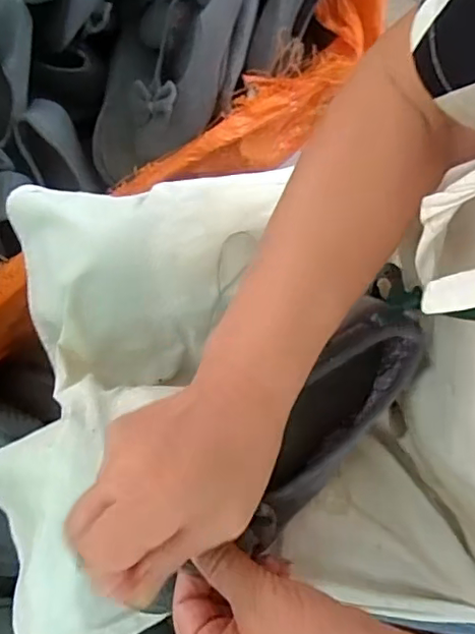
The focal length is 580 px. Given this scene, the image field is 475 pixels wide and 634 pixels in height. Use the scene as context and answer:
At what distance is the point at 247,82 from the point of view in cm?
62.5

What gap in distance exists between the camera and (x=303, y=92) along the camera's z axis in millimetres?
631

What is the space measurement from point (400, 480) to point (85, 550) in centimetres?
22.2

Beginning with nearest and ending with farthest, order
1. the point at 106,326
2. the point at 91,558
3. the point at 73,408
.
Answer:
the point at 91,558
the point at 73,408
the point at 106,326

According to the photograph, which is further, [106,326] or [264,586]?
[106,326]

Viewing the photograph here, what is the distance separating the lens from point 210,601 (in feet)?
1.056

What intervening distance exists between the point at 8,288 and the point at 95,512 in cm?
40.5

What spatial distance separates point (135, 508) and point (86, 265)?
216mm

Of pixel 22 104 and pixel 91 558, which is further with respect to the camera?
pixel 22 104

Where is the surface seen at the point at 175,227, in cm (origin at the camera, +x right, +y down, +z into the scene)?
(-4.8, -6.8, 43.1)

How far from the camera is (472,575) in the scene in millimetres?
389

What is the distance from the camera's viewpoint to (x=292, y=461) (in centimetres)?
38.8

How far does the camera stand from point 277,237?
330 mm

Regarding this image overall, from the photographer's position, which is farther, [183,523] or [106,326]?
[106,326]

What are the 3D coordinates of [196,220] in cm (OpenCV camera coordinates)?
(-3.2, -7.4, 43.4)

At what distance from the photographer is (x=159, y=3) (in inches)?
27.27

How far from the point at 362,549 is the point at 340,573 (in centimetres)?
2.1

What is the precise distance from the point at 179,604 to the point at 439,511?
18.0cm

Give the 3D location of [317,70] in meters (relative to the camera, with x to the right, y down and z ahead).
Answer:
(0.086, -0.268, 0.626)

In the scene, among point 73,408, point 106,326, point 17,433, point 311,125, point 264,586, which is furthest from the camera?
point 311,125

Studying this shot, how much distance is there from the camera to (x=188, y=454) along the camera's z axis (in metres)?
0.265

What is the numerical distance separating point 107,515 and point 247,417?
80 millimetres

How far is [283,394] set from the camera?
0.306 metres
